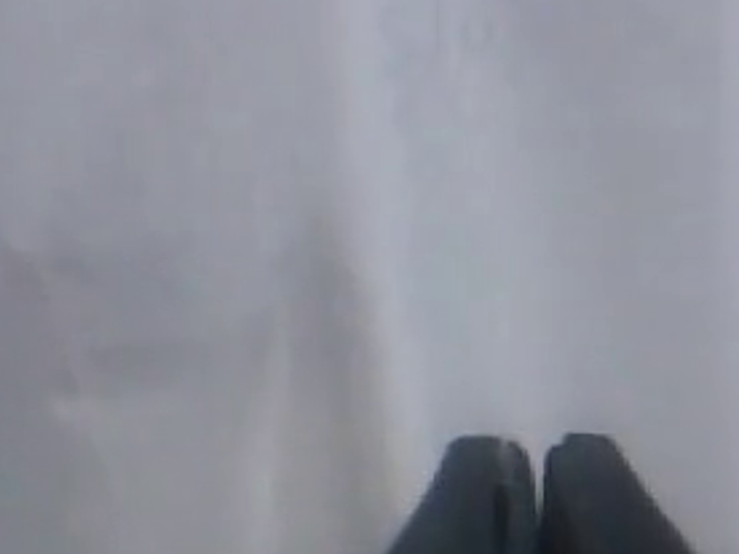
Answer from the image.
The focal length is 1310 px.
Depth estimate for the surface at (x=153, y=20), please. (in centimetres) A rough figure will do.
45 cm

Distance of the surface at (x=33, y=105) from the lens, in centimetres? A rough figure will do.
46 cm

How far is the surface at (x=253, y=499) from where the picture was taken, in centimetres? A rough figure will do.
54 cm

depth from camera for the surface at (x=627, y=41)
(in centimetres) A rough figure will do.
50 cm

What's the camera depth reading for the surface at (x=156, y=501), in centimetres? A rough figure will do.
53 cm

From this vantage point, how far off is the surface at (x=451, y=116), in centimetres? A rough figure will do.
49 cm

